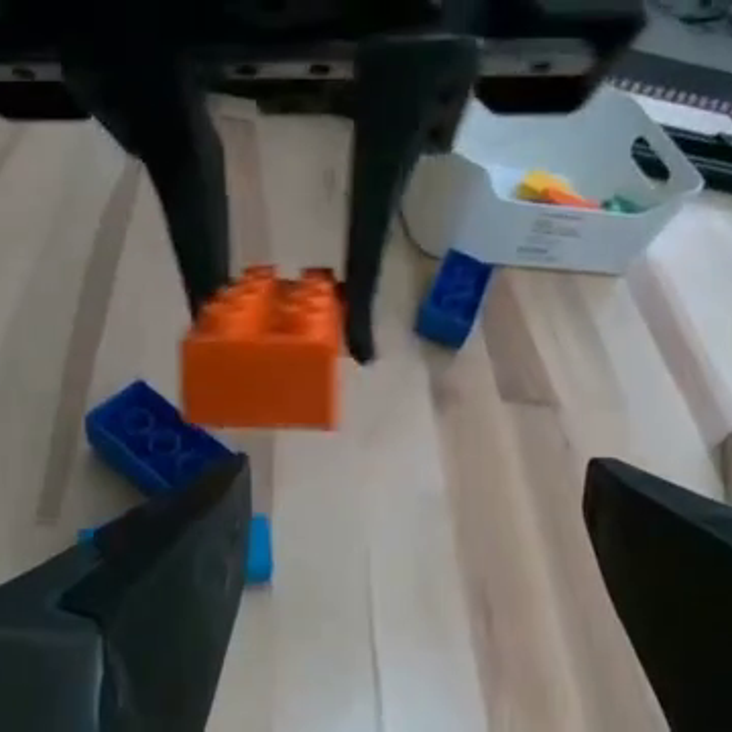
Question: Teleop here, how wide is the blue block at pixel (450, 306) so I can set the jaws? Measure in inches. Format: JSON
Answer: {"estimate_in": 1.2}

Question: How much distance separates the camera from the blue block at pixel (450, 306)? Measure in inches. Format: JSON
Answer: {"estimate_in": 15.4}

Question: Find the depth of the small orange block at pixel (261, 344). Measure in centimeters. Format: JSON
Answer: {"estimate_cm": 13.2}

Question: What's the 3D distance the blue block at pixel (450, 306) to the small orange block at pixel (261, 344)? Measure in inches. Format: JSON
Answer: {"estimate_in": 10.7}

